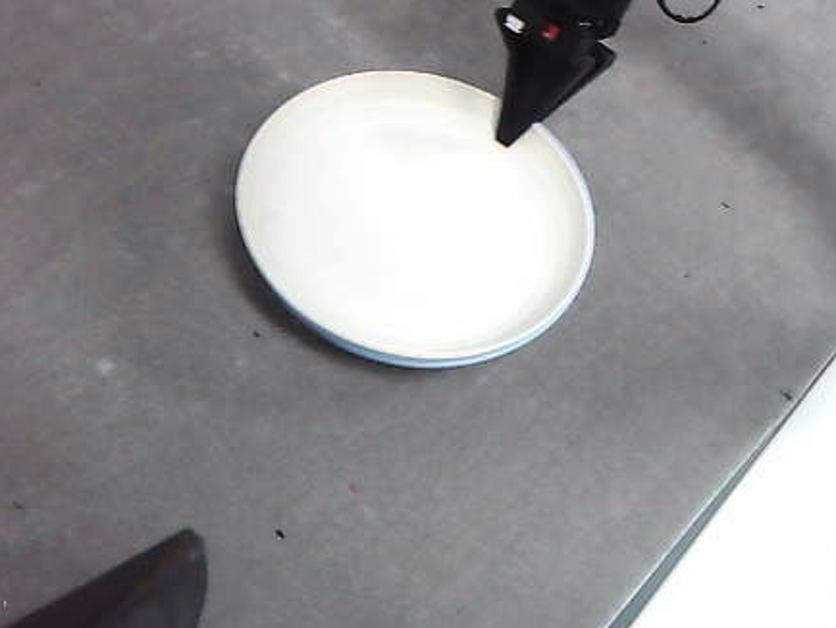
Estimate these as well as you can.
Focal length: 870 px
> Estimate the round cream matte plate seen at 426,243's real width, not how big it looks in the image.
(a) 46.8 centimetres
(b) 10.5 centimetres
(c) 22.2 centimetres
c
